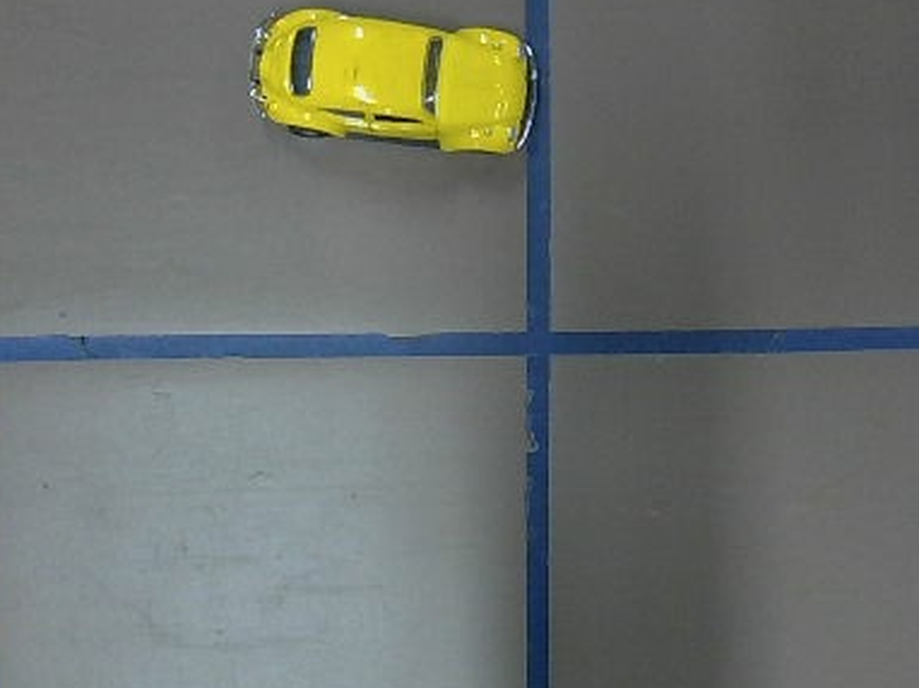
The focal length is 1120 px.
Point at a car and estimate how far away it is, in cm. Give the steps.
Location: (330, 75)
Opposite edges: (250, 65), (535, 95)
Apparent size = sqrt((535 - 250)**2 + (95 - 65)**2) = 287 px
Real size ~ 11.4 cm
Distance from the camera = focal length * real size / apparent size = 1120 * 11.4 / 287 = 44.5 cm
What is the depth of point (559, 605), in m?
0.491
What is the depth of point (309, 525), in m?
0.483
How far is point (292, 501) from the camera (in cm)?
48.2
